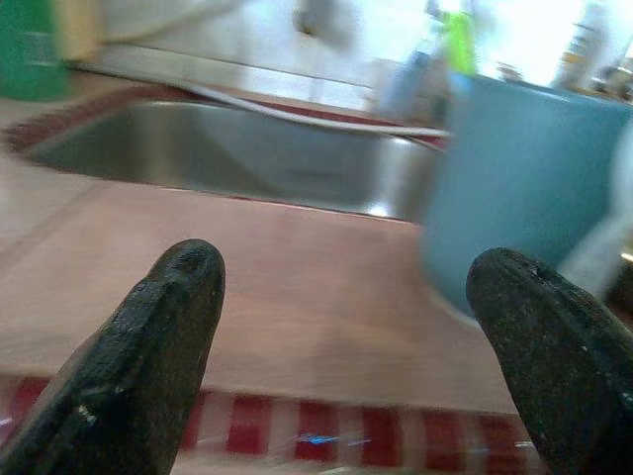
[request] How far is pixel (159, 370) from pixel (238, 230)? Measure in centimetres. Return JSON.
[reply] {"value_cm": 14.7}
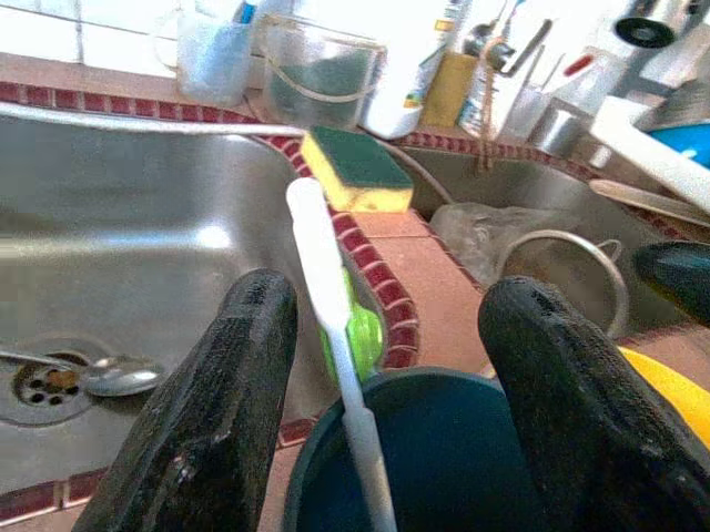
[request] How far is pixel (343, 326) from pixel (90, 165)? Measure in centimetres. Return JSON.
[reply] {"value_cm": 38.5}
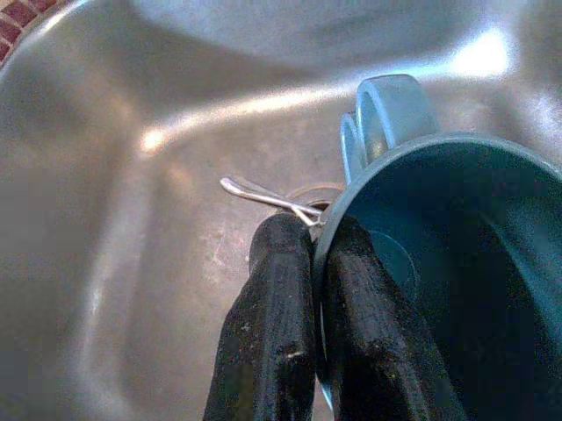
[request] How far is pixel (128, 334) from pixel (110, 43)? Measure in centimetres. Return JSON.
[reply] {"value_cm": 22.6}
